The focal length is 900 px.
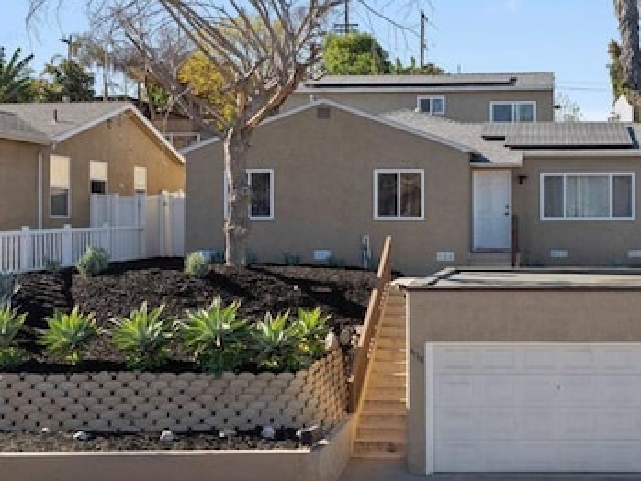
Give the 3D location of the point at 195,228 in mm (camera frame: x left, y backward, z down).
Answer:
(2915, -21532, -284)

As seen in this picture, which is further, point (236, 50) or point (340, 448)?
point (236, 50)

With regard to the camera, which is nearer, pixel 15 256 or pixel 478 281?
pixel 478 281

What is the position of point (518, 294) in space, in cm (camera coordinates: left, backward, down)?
(-276, -1228, 76)

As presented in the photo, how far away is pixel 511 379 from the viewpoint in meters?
12.5

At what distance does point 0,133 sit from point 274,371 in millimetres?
9899

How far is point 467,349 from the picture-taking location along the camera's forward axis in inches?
493

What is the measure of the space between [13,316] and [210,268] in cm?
399

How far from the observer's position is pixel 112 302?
1560 cm

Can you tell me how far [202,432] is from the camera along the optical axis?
12.2 metres

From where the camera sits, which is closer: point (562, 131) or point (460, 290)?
point (460, 290)

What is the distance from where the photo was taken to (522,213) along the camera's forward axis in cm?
2200

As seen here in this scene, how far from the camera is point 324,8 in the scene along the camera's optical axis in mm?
17542

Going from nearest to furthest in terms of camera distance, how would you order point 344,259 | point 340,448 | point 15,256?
point 340,448
point 15,256
point 344,259

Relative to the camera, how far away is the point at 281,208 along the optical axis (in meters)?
21.0

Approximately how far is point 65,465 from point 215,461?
182cm

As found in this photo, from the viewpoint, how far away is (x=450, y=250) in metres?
20.4

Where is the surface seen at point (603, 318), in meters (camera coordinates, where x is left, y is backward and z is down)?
(-3.94, -12.17, 1.09)

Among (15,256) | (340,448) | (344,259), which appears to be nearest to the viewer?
(340,448)

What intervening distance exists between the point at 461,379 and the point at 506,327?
0.97 meters

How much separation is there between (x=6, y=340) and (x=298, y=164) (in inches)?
362

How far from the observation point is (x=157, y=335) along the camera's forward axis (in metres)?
12.9

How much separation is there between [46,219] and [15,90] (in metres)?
21.5
